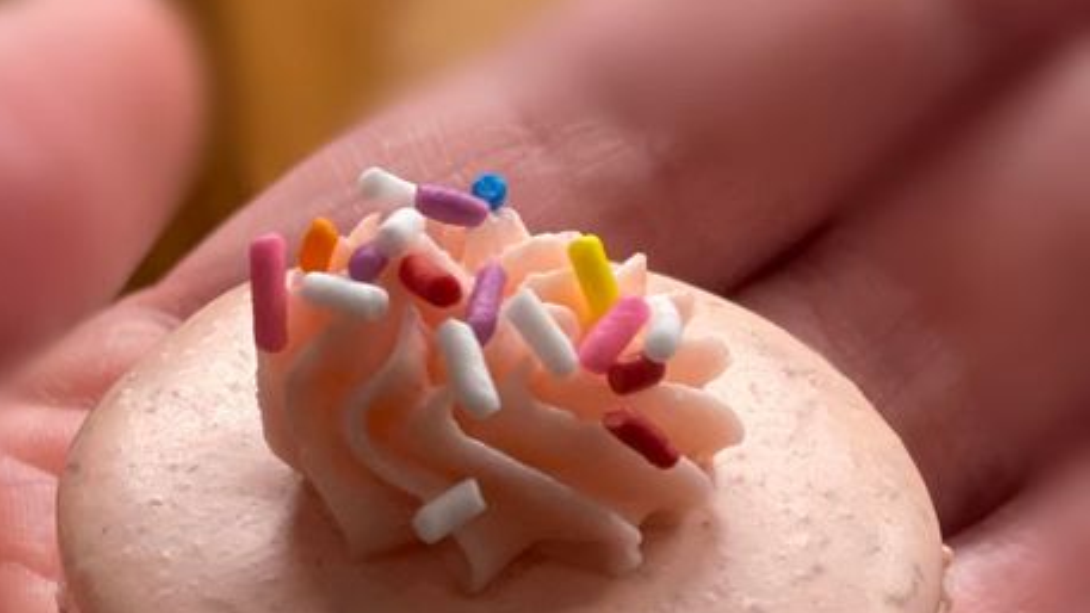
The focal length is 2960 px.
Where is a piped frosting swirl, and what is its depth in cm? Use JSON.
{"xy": [487, 392], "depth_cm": 13.6}
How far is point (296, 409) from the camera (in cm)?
14.0
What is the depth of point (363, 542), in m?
0.14
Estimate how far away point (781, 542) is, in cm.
14.3
